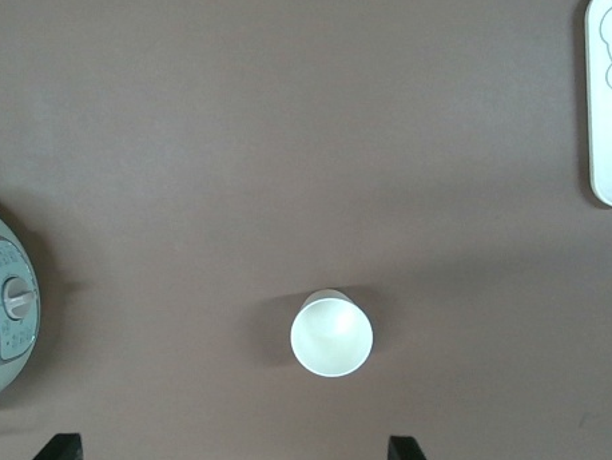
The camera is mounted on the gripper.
Prompt: Edge to edge, how wide is the cup at 333,332? Use a full sentence.
Response: The real-world width of the cup at 333,332 is close to 0.076 metres.

Prompt: Let me know the depth of the cup at 333,332. Use a full sentence.
Response: The camera sees the cup at 333,332 at a depth of 0.501 metres.

